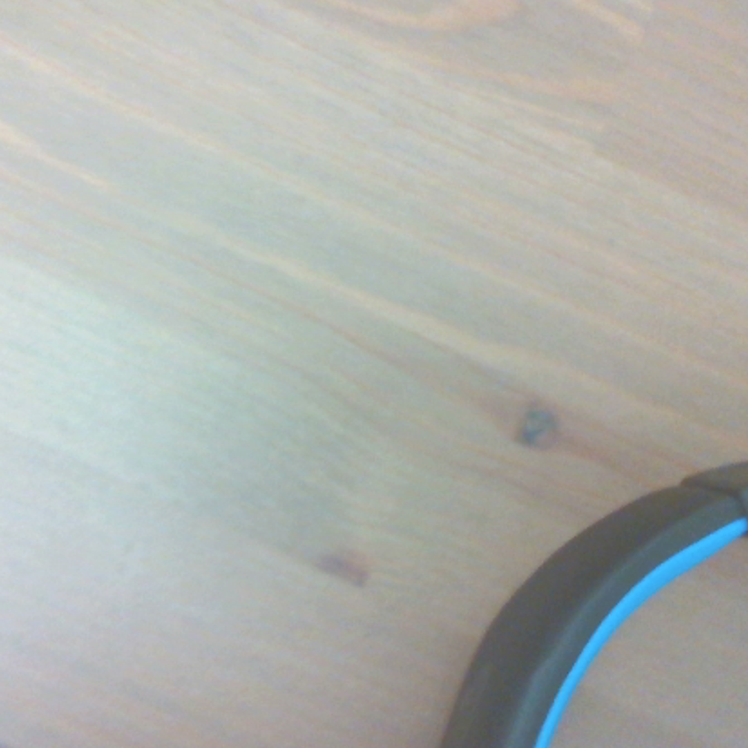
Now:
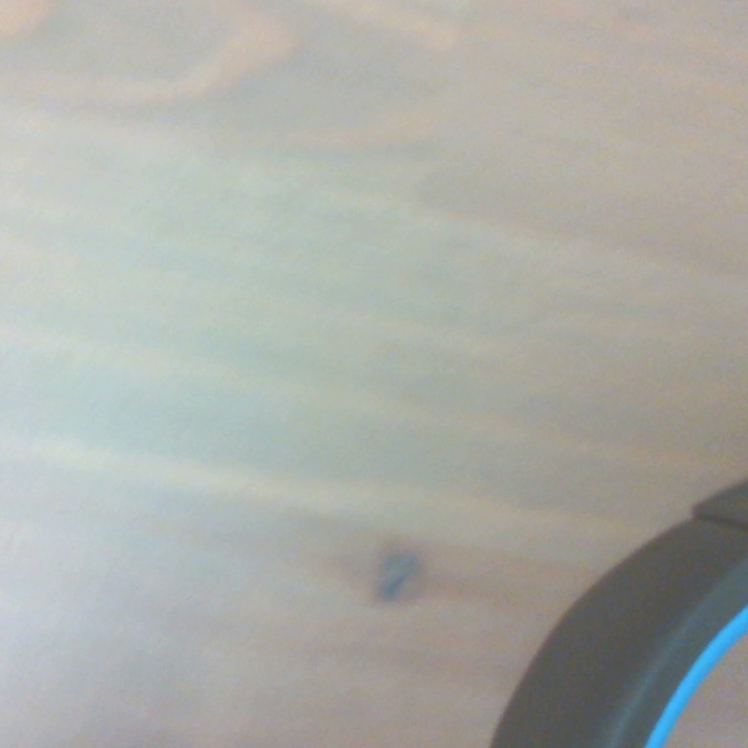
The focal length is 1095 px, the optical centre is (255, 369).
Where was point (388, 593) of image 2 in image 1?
[526, 438]
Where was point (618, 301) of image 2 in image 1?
[736, 255]
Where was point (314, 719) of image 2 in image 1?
[450, 520]
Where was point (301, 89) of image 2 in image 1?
[521, 42]
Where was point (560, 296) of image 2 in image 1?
[693, 241]
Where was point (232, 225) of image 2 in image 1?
[452, 130]
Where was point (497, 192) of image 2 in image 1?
[657, 152]
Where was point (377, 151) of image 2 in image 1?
[571, 100]
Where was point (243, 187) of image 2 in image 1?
[465, 104]
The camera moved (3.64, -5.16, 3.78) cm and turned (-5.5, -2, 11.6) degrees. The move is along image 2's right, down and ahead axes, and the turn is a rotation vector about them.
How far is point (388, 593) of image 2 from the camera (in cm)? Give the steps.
In image 1: (526, 438)
Lens distortion: small
With the camera's turn undone = (526, 438) rotated by (5.5, 2, -11.6) degrees = (565, 273)
Parallax in y = 273 - 593 = -320 px
Pixels from centre = 273 - 369 = -96 px
Depth = (focal length * move down - pixels from centre * move ahead) / parallax = (1095 * (-5.16) - (-96) * 3.78) / (-320) = (-5650.2 - (-362.88)) / (-320) = -5287.32 / (-320) = 16.5 cm
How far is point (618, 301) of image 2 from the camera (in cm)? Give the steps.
In image 1: (736, 255)
Lens distortion: small
With the camera's turn undone = (736, 255) rotated by (5.5, 2, -11.6) degrees = (747, 43)
Parallax in y = 43 - 301 = -258 px
Pixels from centre = 43 - 369 = -326 px
Depth = (focal length * move down - pixels from centre * move ahead) / parallax = (1095 * (-5.16) - (-326) * 3.78) / (-258) = (-5650.2 - (-1232.28)) / (-258) = -4417.92 / (-258) = 17.1 cm
